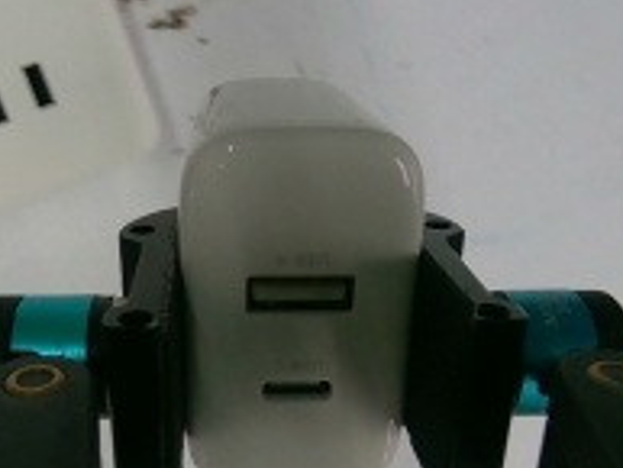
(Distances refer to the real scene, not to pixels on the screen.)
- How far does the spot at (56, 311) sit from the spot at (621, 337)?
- That's roughly 7.2 centimeters.
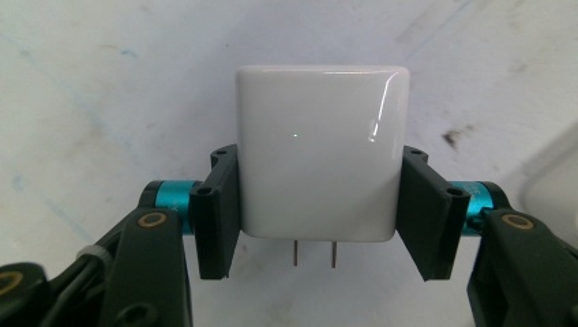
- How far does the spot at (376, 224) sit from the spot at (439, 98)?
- That's roughly 7.4 centimeters.
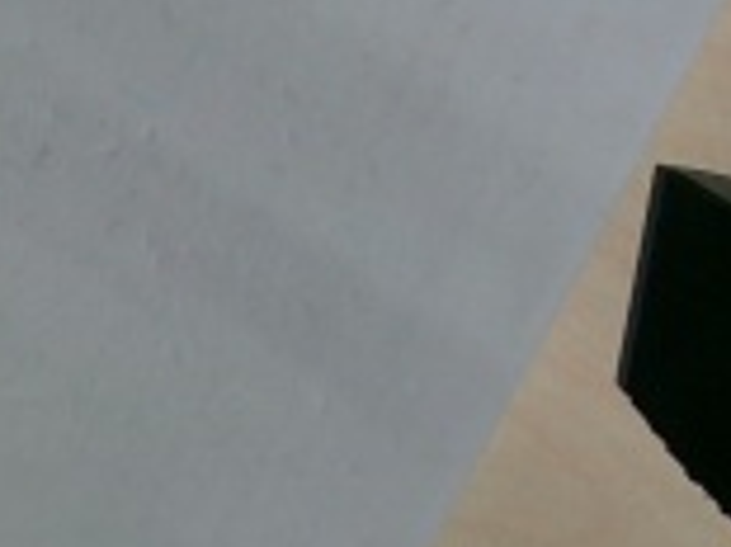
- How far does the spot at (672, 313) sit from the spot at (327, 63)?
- That's roughly 19.3 centimeters.
